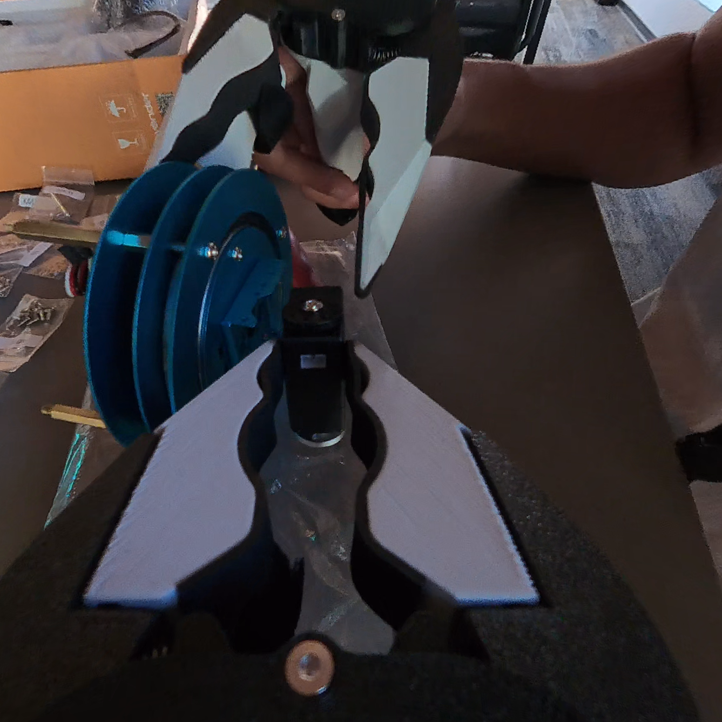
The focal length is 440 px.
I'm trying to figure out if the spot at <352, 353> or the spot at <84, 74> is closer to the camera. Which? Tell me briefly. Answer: The spot at <352, 353>, it seems.
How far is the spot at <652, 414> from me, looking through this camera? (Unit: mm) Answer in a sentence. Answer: I'd say 239 mm.
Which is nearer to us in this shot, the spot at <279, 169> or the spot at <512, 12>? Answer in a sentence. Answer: The spot at <279, 169> is closer to the camera.
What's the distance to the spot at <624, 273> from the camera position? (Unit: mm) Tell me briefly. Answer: 1592 mm from the camera.
